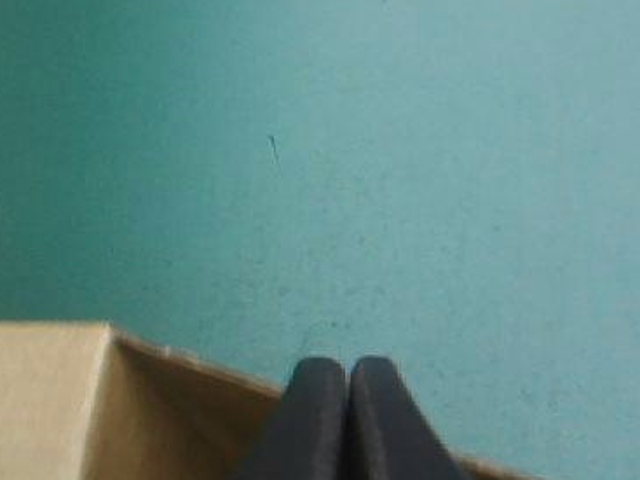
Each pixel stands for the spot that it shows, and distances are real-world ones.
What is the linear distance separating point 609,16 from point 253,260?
0.630 ft

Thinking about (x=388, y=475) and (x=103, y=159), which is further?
(x=103, y=159)

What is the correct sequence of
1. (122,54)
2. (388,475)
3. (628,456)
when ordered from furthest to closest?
(122,54) → (628,456) → (388,475)

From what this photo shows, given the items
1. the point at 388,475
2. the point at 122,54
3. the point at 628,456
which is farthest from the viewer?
the point at 122,54

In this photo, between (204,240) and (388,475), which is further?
(204,240)

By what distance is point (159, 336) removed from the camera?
359 mm

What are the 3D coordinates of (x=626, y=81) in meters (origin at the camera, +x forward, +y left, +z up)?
(0.370, -0.133, 0.069)

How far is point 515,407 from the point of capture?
0.335 m

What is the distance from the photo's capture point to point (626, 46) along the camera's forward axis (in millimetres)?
375

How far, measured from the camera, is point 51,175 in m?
0.385

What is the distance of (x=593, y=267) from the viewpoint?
34.7cm

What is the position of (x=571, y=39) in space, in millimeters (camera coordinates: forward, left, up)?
(379, -112, 89)

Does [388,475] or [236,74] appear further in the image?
[236,74]

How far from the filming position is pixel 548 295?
0.346 meters

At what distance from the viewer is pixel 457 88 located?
378 mm

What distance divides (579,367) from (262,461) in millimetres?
269

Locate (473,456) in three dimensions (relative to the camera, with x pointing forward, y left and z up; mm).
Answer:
(331, -58, -82)

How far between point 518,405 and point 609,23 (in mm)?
174

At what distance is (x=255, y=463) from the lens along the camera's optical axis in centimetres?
9.0

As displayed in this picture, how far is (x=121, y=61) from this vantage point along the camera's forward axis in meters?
0.399

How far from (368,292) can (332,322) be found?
0.019m

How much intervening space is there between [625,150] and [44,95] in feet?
0.852

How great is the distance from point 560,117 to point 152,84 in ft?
0.601
